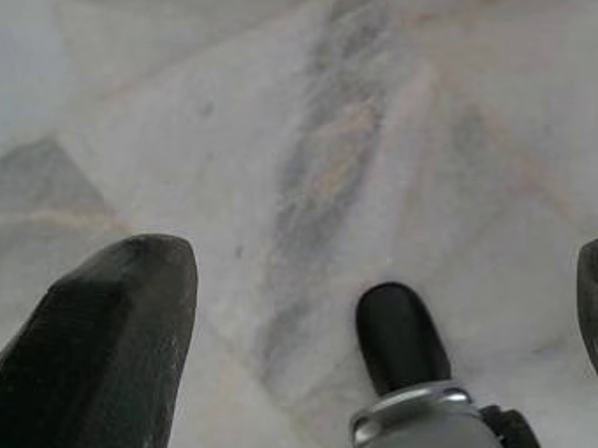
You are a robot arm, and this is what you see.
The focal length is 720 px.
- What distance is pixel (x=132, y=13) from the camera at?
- 71.1 centimeters
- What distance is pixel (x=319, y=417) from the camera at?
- 66.6 centimeters
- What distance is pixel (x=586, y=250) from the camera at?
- 9.9 centimeters
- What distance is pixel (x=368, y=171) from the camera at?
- 67.0 centimeters
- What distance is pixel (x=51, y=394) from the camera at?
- 6.2 centimeters
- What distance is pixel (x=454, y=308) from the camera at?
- 65.4 centimeters
